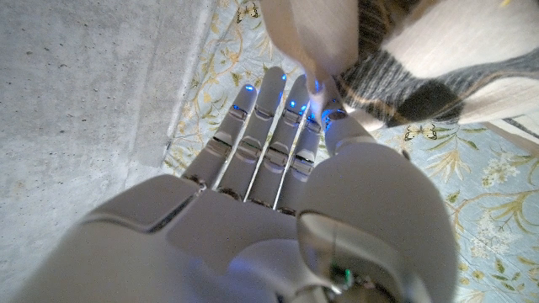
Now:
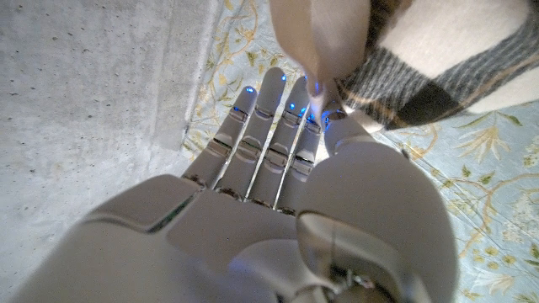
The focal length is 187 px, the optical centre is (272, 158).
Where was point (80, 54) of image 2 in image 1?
[56, 69]
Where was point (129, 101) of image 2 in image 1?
[107, 116]
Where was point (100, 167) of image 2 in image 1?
[70, 185]
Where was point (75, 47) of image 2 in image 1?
[51, 62]
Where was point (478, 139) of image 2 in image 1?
[444, 161]
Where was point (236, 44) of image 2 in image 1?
[221, 65]
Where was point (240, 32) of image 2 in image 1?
[225, 54]
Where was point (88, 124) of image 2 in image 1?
[59, 140]
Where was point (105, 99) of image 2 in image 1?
[81, 114]
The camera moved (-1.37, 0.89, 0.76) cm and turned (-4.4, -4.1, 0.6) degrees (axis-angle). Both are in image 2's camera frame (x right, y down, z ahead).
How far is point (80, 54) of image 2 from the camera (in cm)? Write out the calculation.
Same point in image 1: (56, 69)
Lens distortion: small, but non-square pixels can throw off triangulation
Depth ≈ 46.0 cm
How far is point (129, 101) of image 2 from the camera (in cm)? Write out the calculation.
Same point in image 1: (107, 116)
Lens distortion: small
With the camera's turn undone = (107, 116) rotated by (4.4, 4.1, -0.6) degrees = (126, 105)
Disparity in y = 105 − 101 = 4 px, too small to triangulate
Depth ≈ 63.5 cm
